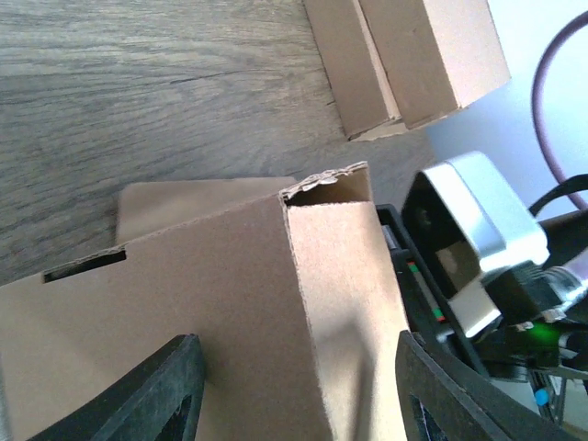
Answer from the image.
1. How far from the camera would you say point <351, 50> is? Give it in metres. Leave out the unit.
0.398
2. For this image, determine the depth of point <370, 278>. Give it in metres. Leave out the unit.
0.110
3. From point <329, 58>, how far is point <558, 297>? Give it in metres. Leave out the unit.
0.378
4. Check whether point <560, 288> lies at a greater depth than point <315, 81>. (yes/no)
no
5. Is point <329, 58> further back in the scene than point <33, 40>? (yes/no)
yes
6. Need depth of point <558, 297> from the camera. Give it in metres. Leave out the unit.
0.112
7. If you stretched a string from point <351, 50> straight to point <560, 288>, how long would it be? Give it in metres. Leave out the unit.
0.354
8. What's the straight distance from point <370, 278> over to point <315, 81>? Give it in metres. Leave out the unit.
0.349
